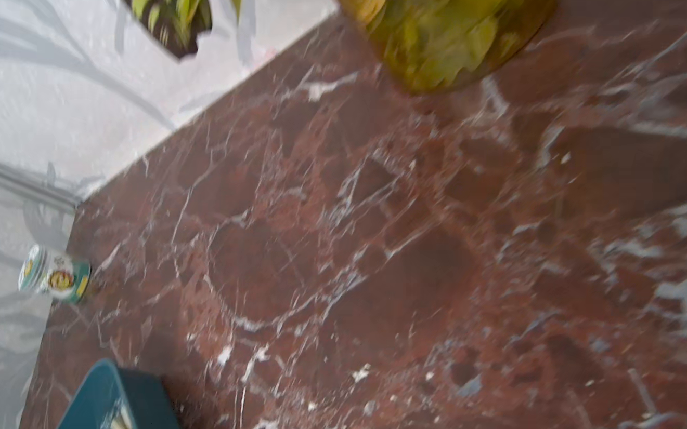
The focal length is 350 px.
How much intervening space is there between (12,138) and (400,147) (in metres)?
0.772

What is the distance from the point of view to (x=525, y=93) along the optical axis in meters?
0.291

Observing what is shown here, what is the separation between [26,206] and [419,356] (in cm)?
89.9

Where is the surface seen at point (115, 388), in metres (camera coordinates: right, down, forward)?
(-0.272, 0.193, 0.369)

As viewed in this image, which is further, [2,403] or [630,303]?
[2,403]

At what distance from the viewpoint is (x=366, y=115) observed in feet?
1.212

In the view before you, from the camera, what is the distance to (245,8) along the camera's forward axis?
48.3 centimetres

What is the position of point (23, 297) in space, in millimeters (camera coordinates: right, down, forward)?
(-676, 162, 640)

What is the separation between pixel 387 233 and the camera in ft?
0.996

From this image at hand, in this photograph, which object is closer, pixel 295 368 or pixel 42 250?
pixel 295 368

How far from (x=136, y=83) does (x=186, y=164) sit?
0.160 metres

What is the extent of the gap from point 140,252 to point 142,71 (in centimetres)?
27.3

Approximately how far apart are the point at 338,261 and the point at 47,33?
547 millimetres

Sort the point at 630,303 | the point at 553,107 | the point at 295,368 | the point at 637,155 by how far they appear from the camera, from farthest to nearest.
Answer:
1. the point at 295,368
2. the point at 553,107
3. the point at 637,155
4. the point at 630,303

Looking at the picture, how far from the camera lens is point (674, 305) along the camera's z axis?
203mm

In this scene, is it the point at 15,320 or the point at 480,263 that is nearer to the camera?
the point at 480,263

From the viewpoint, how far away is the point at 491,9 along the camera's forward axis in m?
0.289

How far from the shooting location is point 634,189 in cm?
23.2

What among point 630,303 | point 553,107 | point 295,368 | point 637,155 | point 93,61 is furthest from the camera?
point 93,61

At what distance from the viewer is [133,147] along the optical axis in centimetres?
66.5

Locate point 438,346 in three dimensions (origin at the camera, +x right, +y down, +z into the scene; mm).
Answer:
(64, 86, 248)

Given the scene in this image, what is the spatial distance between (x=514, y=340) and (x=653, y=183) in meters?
0.113

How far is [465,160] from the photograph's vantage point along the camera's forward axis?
11.56 inches
